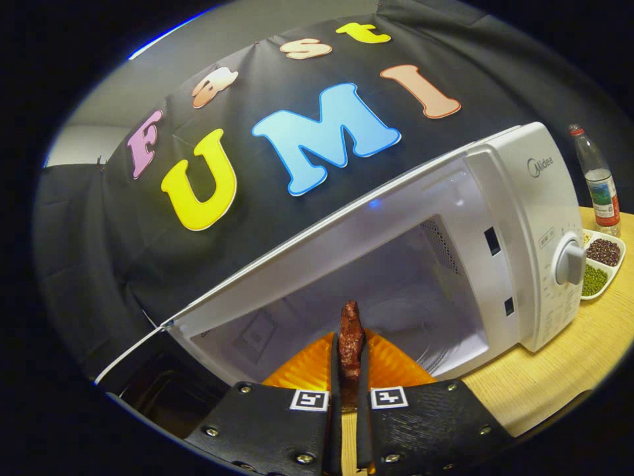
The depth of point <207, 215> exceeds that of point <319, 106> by 0.087 m.
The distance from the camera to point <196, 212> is 0.612 m.
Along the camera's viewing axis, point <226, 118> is 0.573 m out.
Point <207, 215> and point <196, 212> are 0.050 m apart.
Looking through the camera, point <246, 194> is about 0.582 m away.
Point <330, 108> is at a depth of 0.515 m.
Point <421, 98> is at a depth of 0.463 m.
